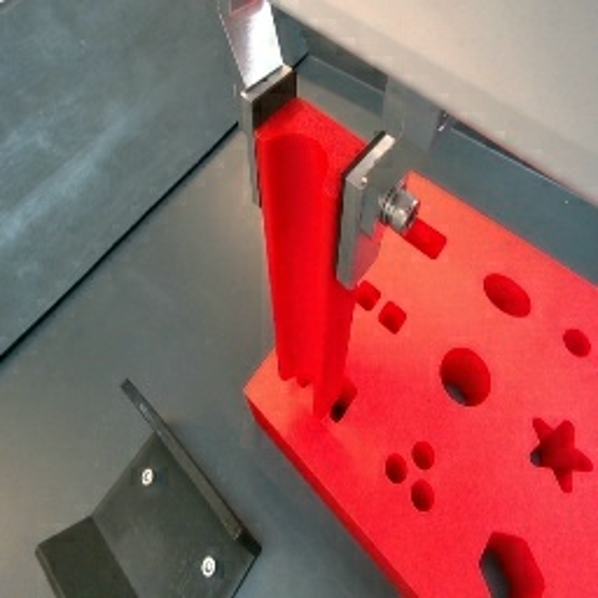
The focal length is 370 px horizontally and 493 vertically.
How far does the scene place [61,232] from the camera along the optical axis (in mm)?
387

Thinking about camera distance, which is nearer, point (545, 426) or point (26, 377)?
point (545, 426)

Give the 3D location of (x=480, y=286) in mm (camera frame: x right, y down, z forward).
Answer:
(151, -8, 292)

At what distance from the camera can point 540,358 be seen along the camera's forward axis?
262mm

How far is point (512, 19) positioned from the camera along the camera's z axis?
62mm

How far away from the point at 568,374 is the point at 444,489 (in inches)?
4.44

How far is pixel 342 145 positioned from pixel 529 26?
0.225ft

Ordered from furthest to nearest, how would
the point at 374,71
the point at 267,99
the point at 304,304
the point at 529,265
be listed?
the point at 374,71 → the point at 529,265 → the point at 304,304 → the point at 267,99

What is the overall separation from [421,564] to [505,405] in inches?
3.98

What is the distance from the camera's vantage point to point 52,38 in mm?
389

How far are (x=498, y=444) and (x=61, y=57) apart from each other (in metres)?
0.50

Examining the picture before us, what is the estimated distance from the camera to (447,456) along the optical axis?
241 millimetres

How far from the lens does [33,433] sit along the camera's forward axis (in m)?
0.33

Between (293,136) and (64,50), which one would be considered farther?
(64,50)

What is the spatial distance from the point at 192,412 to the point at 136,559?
93mm

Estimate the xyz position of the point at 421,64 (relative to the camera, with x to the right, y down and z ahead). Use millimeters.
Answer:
(27, -37, 76)

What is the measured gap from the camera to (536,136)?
67 mm

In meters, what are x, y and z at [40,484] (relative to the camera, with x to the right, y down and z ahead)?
(-0.215, 0.119, 0.308)

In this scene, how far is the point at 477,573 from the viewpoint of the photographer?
0.21 m

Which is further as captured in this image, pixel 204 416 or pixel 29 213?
pixel 29 213

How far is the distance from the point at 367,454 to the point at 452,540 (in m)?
0.06

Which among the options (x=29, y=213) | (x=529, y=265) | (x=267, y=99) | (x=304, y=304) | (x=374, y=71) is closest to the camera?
(x=267, y=99)

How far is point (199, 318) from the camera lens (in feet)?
1.19
